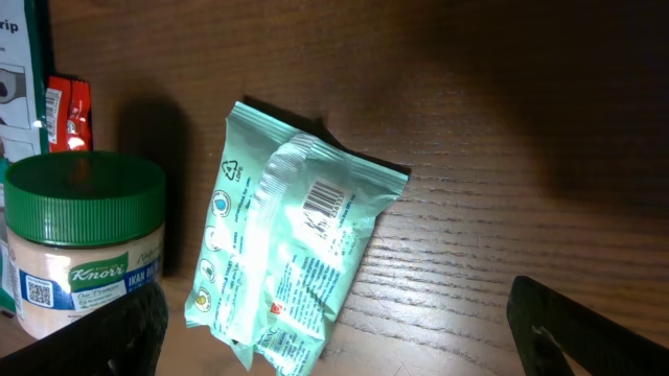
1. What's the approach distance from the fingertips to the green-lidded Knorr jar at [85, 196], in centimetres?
5.9 centimeters.
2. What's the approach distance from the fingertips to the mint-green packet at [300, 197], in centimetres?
5.6 centimeters.
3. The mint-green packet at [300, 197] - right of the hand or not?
Nope.
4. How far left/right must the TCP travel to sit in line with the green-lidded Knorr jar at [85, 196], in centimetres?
Left by 10.7 centimeters.
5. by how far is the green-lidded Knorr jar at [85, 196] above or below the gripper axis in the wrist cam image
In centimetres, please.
Up by 0.6 centimeters.
